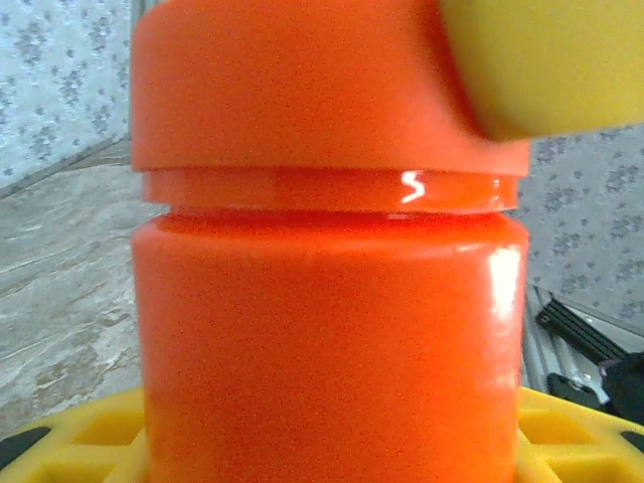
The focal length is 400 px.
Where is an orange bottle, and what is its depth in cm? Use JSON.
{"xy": [329, 272], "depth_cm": 4.3}
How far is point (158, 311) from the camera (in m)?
0.05
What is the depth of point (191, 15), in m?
0.04
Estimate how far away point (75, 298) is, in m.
0.41
